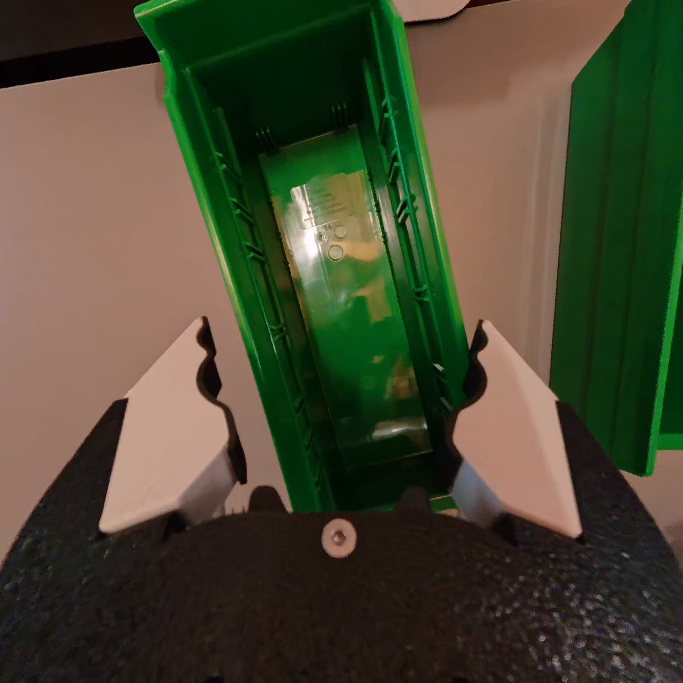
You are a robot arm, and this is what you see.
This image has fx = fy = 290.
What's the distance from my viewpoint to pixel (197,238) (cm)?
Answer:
25.7cm.
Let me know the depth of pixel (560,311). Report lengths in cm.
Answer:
23.7cm.
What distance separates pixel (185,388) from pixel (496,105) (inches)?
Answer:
11.8in.
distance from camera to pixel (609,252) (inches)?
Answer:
7.3in.
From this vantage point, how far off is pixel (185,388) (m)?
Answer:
0.087m.
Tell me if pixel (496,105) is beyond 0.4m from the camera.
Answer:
No.
